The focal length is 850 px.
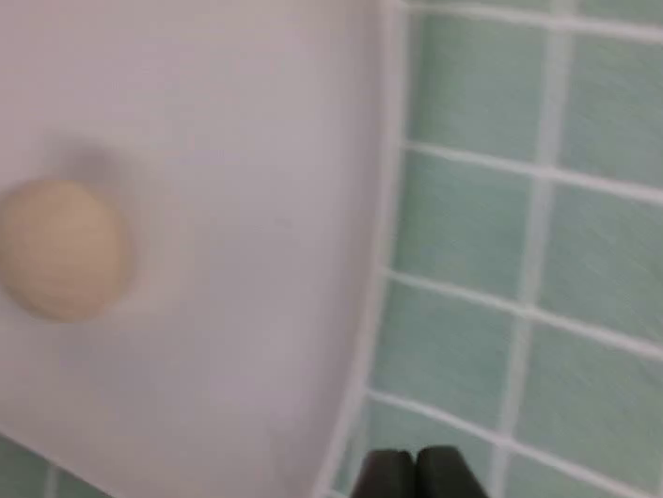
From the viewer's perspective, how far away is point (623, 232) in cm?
23.7

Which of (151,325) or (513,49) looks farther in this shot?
(151,325)

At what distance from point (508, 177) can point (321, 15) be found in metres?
0.081

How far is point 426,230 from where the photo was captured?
0.884 feet

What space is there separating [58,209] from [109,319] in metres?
0.051

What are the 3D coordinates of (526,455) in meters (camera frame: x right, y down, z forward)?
(0.059, 0.063, 0.255)

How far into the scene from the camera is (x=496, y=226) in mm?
257

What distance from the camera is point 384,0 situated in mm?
271

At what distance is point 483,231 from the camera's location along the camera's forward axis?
0.259 metres

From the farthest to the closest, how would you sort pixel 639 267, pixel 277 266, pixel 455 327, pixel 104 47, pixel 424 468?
pixel 104 47
pixel 277 266
pixel 455 327
pixel 639 267
pixel 424 468

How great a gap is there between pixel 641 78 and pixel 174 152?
0.540ft

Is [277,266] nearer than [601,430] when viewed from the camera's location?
No

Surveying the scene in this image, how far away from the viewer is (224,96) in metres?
0.300

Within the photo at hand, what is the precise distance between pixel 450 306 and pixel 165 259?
0.115 meters

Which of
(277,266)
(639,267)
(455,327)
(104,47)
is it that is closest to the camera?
(639,267)

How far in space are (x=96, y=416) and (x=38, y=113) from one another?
124 mm

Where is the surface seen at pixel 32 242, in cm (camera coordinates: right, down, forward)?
(-10.6, -0.2, 31.2)

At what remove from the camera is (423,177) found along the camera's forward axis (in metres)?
0.269

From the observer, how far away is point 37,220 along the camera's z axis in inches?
12.34

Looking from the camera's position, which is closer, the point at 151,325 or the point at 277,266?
the point at 277,266

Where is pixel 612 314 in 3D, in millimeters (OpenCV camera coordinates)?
(80, 19, 240)

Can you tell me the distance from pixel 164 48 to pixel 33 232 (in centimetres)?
8.0

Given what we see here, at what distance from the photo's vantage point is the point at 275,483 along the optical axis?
0.998 ft
